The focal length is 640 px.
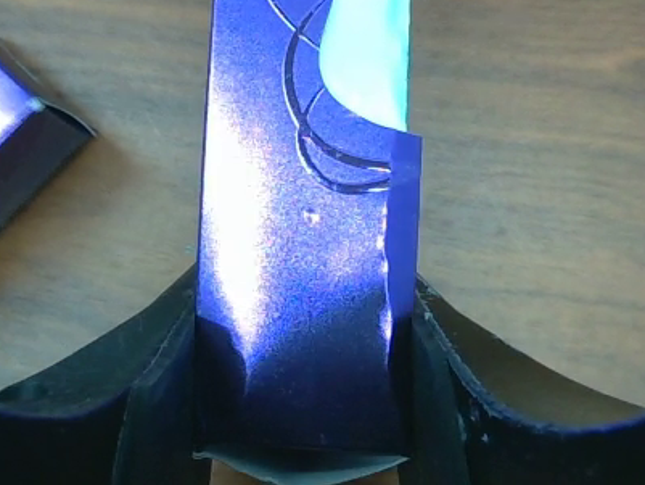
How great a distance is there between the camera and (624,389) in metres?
0.168

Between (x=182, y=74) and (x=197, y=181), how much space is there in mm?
30

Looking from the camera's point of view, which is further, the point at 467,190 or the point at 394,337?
the point at 467,190

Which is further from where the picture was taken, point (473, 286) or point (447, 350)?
point (473, 286)

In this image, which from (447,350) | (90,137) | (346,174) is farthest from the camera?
(90,137)

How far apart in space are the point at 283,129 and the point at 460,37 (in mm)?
84

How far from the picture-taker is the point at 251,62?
0.115 metres

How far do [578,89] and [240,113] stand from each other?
0.348 feet

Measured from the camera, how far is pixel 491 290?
6.67 inches

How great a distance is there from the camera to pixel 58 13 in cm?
17.4

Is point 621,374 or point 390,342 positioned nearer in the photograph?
point 390,342

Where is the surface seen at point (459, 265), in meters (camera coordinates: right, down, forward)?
(0.036, 0.006, 0.170)

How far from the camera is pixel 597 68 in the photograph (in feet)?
0.571

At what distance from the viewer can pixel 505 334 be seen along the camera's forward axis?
169 millimetres

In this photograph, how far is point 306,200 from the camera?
0.114 metres

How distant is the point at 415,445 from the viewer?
4.13 inches

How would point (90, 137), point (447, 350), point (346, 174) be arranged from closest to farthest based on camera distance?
point (447, 350) < point (346, 174) < point (90, 137)

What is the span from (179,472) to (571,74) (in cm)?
14.5

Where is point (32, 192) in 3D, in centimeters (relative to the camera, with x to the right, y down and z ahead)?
(-7.5, -1.3, 16.1)

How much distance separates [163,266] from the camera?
0.554ft

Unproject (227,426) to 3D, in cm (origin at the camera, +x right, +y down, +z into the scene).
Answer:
(-1.6, 3.1, 11.1)

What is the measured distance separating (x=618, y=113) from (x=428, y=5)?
60 millimetres
